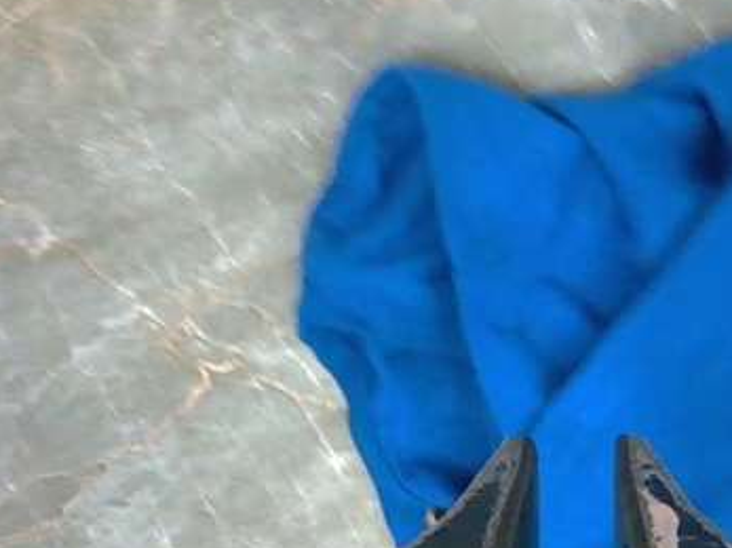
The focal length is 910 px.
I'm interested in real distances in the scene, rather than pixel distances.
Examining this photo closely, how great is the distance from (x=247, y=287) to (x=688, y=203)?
5.73 inches

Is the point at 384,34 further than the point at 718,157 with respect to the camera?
Yes

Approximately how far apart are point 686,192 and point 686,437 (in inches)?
3.03

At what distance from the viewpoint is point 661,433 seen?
272mm

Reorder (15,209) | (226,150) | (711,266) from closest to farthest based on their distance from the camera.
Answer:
(711,266), (226,150), (15,209)

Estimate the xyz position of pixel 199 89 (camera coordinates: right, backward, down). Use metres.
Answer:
(-0.049, -0.308, -0.057)

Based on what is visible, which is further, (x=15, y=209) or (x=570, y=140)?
(x=15, y=209)

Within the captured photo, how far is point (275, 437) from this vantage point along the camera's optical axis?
32.4 centimetres

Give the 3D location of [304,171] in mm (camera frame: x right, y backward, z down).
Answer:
(-17, -303, -32)

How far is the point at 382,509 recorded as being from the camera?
12.35 inches

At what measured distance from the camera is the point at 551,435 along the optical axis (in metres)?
0.275

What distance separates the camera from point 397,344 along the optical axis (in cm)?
29.3

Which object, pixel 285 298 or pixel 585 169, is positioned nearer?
pixel 585 169

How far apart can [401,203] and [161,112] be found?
8.3cm

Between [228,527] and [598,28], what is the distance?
21.1 centimetres

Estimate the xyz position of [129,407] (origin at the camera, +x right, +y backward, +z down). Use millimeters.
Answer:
(-78, -337, 47)

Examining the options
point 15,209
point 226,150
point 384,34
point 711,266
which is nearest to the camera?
point 711,266

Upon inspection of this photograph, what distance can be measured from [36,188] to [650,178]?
19.9 cm

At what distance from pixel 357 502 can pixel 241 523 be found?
43 mm

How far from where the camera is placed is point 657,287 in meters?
0.257

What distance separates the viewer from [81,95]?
32.0cm

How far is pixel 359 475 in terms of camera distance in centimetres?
31.8

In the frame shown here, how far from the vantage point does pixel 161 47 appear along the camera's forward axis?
30.9 centimetres
